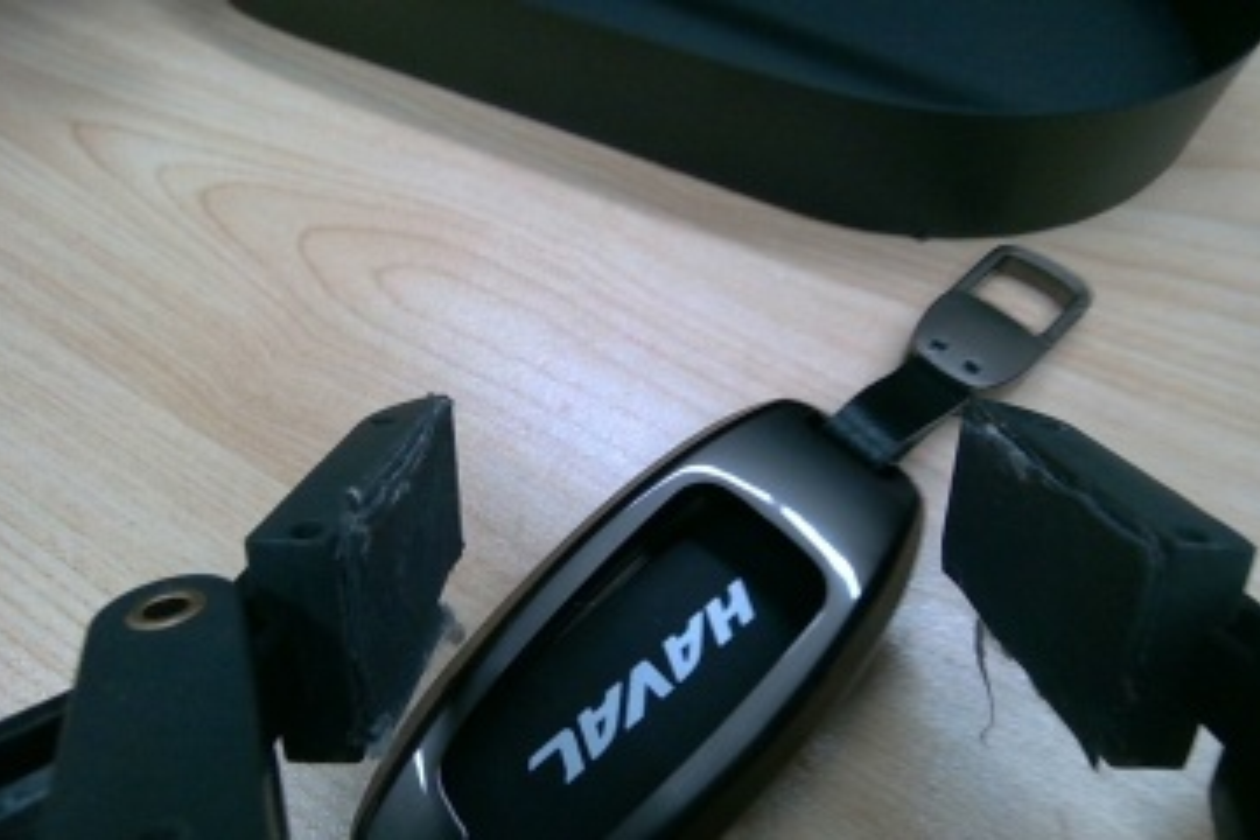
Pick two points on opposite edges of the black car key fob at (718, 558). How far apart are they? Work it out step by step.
True size ≈ 3.5 cm
Edges: (635, 484), (849, 676)
Apparent size = √((849 − 635)² + (676 − 484)²) = 288 px
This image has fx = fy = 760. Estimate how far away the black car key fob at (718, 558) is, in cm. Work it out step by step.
Depth = focal length × true size / apparent size = 760 × 3.5 / 288 = 9.2 cm
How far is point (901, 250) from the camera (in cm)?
15.8
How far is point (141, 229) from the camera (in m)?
0.163
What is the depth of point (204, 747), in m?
0.048
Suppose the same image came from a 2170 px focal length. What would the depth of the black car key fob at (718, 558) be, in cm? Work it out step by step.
Depth = focal length × true size / apparent size = 2170 × 3.5 / 288 = 26.4 cm
